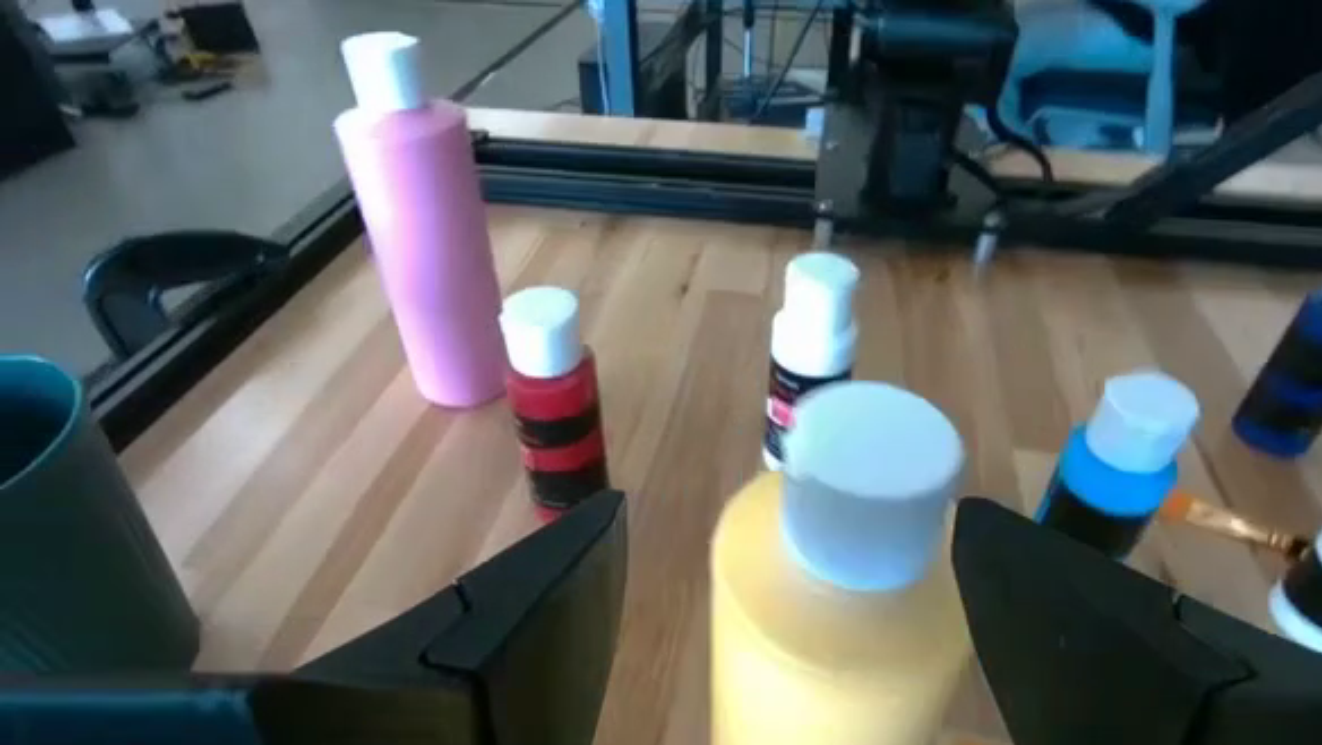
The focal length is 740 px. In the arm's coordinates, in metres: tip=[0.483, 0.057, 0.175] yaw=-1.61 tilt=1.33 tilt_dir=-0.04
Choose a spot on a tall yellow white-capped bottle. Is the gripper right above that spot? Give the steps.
Tall yellow white-capped bottle: pixel (827, 578)
Going straight down, the gripper lands at: (795, 562)
Offset right in the picture ≈ 0.006 m
Offset up in the picture ≈ 0.002 m
Picture right, in the arm's axes = (cos(yaw), sin(yaw)) = (cos(-1.61), sin(-1.61)) = (-0.039, -0.999)
Picture up, in the arm's axes = (-sin(yaw), cos(yaw)) = (0.999, -0.039)
Move = offset right × picture right + offset up × picture up = 0.006 × (-0.039, -0.999) + 0.002 × (0.999, -0.039) = (0.002, -0.006) m
Goal = tip + move = (0.483, 0.057) + (0.002, -0.006) = (0.485, 0.051) m
Length of the move = √(0.002² + (-0.006)²) = 0.006 m
Lined up (within 0.02 m)? 0.006 < 0.02, so yes
